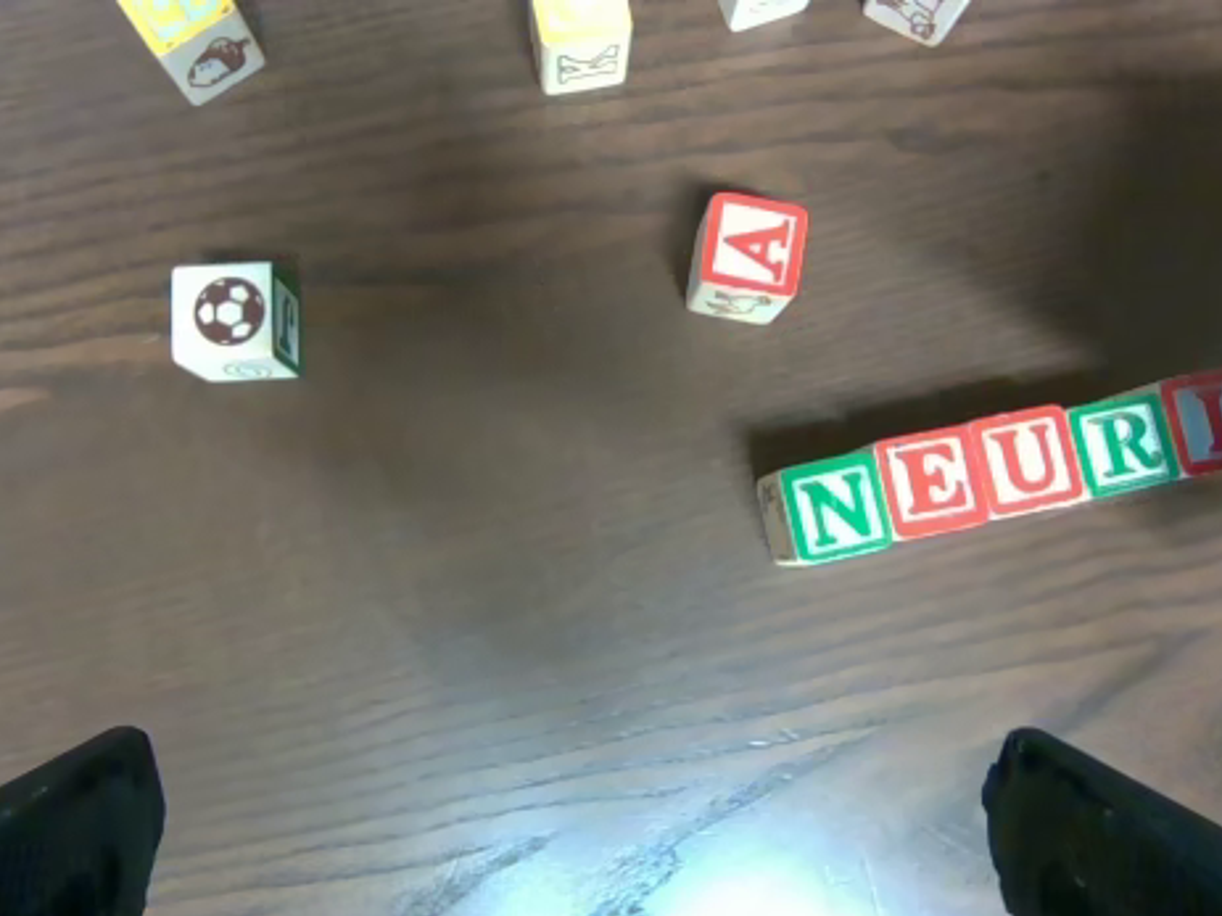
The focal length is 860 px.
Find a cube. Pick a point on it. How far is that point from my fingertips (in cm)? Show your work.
Where the fingertips would meet: at (557, 783), depth ≈ 9.5 cm
Cube: at (750, 246), depth ≈ 26.2 cm
Ahead = object depth - fingertip depth = 26.2 - 9.5 = 16.7 cm
Right of the fingertips ≈ 5.7 cm
Down from the fingertips ≈ -10.5 cm
Distance = sqrt(ahead^2 + right^2 + down^2) = sqrt(16.7^2 + 5.7^2 + (-10.5)^2) = 20.5 cm
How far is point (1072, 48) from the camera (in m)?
0.304
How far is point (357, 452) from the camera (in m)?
0.283
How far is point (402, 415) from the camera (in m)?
0.285
